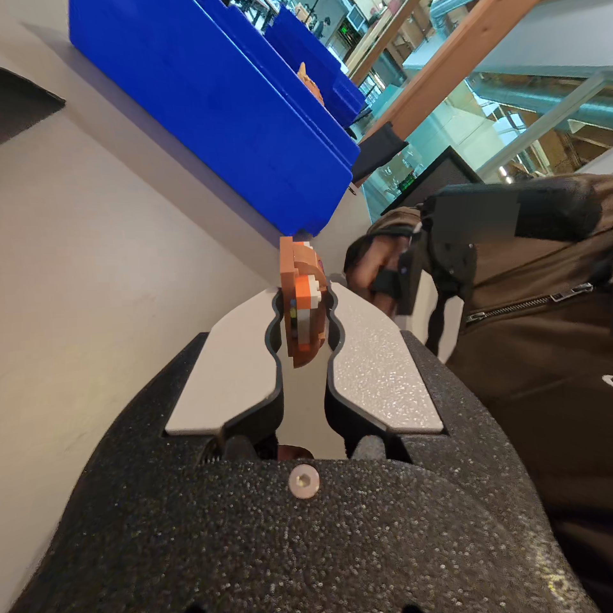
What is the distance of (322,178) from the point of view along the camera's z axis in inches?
9.93

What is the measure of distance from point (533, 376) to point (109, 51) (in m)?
0.52

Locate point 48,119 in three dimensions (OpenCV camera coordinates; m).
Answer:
(-0.178, -0.129, 0.177)

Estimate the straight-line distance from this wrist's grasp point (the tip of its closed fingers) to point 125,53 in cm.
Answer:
28.3

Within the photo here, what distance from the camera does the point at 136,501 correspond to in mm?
50

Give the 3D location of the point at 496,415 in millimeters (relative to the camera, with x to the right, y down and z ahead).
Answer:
(208, 120, 281)

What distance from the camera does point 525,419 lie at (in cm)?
26.3

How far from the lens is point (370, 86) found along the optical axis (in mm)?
4977

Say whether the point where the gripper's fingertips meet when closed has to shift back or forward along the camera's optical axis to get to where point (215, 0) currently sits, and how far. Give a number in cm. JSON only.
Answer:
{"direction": "forward", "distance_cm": 19.2}

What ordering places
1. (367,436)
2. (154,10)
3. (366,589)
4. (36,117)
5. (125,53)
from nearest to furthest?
(366,589), (367,436), (36,117), (154,10), (125,53)

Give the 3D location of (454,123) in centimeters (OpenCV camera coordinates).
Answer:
(239.0, -295.9, 416.3)

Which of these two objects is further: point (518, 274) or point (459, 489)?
point (518, 274)

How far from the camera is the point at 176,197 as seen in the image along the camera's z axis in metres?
0.22

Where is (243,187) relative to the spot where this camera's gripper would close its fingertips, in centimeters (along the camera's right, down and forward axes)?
(-6.9, -12.1, 13.8)

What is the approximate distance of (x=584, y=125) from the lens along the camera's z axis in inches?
131.79

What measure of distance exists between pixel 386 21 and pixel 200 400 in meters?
7.03

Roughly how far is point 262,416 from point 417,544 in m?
0.04

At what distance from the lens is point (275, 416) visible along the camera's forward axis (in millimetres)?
74

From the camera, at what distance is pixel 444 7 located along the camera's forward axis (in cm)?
388.4

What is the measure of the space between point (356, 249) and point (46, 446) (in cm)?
26.1

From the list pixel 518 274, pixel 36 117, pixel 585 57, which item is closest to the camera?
pixel 36 117

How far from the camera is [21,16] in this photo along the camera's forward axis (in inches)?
8.42

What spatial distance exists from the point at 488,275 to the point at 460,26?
182.1cm

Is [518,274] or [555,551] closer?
[555,551]

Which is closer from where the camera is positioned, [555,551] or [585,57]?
[555,551]

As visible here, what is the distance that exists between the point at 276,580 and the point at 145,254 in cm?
18.3

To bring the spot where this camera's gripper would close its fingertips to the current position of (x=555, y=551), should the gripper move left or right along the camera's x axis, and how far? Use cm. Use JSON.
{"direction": "right", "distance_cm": 4.4}
